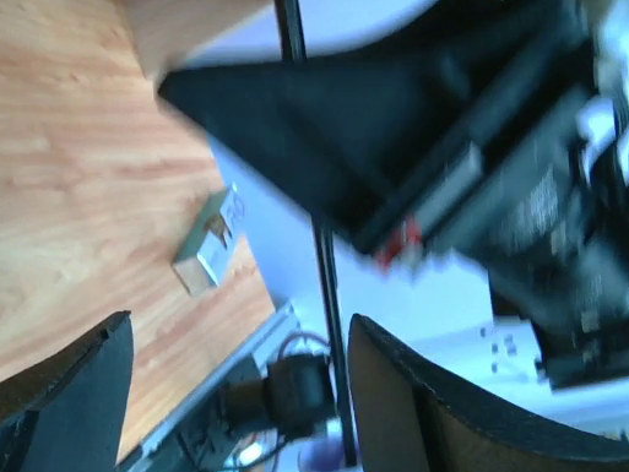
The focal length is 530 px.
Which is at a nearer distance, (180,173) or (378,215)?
(378,215)

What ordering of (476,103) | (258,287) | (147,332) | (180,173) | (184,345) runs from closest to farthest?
(476,103) < (147,332) < (184,345) < (180,173) < (258,287)

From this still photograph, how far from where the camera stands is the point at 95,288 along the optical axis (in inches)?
18.89

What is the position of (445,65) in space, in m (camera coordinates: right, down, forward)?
(0.038, -0.050, 0.164)

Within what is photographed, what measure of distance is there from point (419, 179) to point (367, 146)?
2.0 cm

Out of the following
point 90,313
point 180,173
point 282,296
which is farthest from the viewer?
point 282,296

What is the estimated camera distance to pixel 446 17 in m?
0.19

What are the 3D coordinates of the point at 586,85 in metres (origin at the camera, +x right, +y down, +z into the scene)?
(0.078, -0.043, 0.166)

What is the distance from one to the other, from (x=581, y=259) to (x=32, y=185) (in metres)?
0.43

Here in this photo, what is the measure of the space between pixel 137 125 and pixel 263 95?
53.1cm

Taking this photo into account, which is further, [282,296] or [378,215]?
[282,296]

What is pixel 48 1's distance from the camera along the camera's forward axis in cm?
55.8

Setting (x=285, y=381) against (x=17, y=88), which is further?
(x=285, y=381)

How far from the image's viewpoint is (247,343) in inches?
28.16

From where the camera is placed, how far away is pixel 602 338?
241 millimetres

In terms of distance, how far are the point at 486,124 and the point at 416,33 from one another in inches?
1.70

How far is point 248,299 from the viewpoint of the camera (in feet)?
2.50

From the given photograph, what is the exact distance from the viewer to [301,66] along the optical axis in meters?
0.16

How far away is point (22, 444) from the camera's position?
0.219ft

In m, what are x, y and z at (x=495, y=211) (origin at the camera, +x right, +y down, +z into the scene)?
(0.059, -0.008, 0.183)

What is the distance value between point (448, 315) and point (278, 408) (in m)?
0.36

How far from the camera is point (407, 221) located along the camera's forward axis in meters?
0.17

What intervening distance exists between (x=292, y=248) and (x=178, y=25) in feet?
1.24
